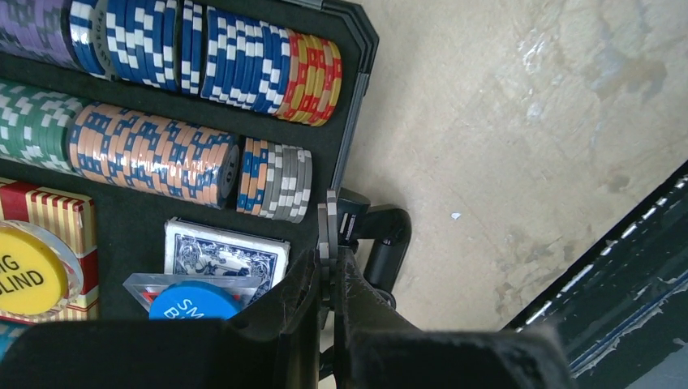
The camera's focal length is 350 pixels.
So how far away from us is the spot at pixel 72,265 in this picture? 18.2 centimeters
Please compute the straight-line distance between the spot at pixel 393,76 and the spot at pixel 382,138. 3.8 centimeters
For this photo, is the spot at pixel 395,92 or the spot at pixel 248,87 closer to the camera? The spot at pixel 248,87
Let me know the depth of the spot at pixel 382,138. 22.2 centimeters
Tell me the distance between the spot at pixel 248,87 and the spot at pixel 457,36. 12.4 centimeters
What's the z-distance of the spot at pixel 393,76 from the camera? 20.7 centimeters
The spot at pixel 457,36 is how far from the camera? 19.8 centimeters
